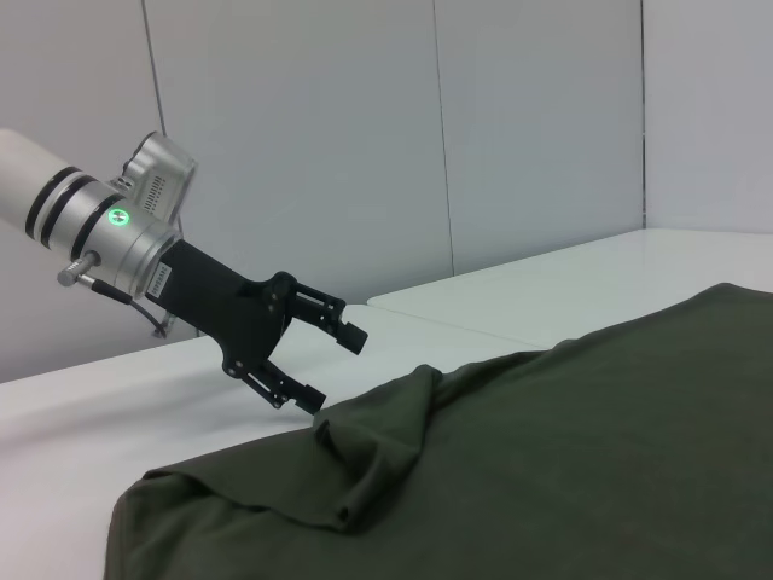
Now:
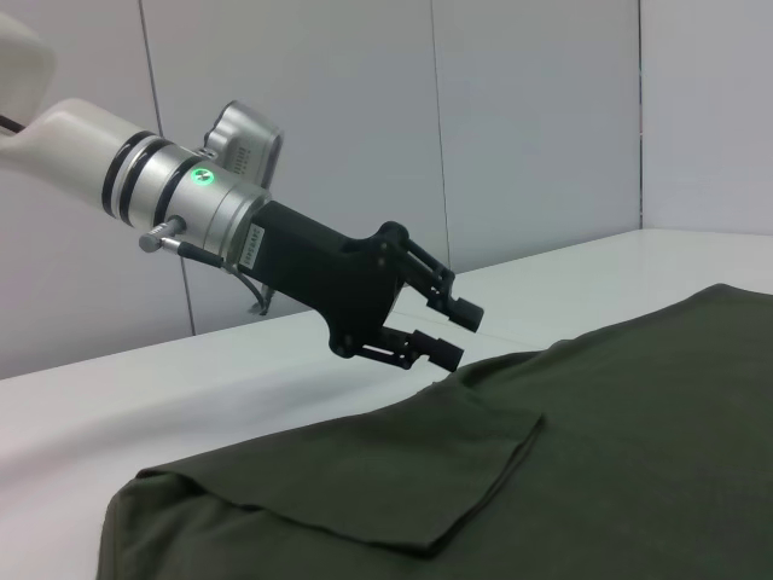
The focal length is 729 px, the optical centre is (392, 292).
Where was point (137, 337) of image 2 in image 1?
[140, 338]
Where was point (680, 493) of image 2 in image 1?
[686, 493]
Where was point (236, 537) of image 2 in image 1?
[242, 537]
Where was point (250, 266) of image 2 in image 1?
moved
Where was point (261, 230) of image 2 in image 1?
moved
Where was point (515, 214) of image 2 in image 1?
[517, 214]
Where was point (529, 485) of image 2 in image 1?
[535, 485]
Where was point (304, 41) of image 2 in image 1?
[307, 42]
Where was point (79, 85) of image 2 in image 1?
[82, 85]
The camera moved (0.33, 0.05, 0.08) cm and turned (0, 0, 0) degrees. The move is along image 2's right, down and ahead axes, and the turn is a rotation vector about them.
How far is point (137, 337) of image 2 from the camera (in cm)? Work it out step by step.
Match in image 1: (140, 338)
Lens distortion: small
With the camera's turn undone = (140, 338) rotated by (0, 0, 0) degrees = (140, 338)
Disparity in x = 140 − 137 = 3 px, too small to triangulate
Depth ≈ 86.2 cm
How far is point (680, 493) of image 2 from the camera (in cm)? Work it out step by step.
Match in image 1: (686, 493)
Lens distortion: small
With the camera's turn undone = (686, 493) rotated by (0, 0, 0) degrees = (686, 493)
Disparity in x = 686 − 680 = 6 px, too small to triangulate
Depth ≈ 38.9 cm
